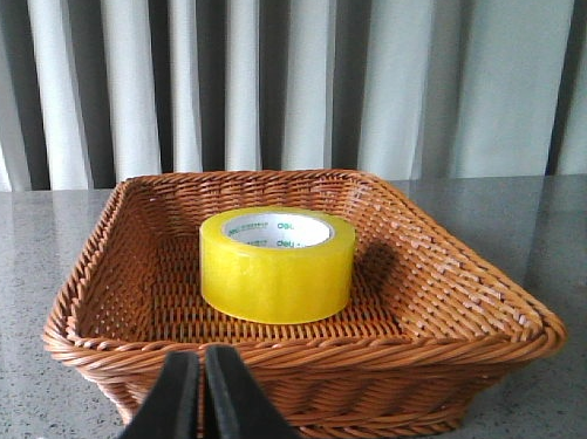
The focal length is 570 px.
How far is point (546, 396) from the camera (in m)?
0.326
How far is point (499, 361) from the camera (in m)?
0.248
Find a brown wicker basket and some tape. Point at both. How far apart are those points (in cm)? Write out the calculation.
Brown wicker basket: at (435, 326), depth ≈ 35.1 cm
Tape: at (275, 263), depth ≈ 37.3 cm
Offset in the image plane ≈ 10.1 cm
Depth offset = 37.3 − 35.1 = 2.2 cm
Total distance = √(offset in the image plane² + depth offset²) = √(10.1² + 2.2²) = 10.3 cm
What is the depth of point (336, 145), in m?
0.796
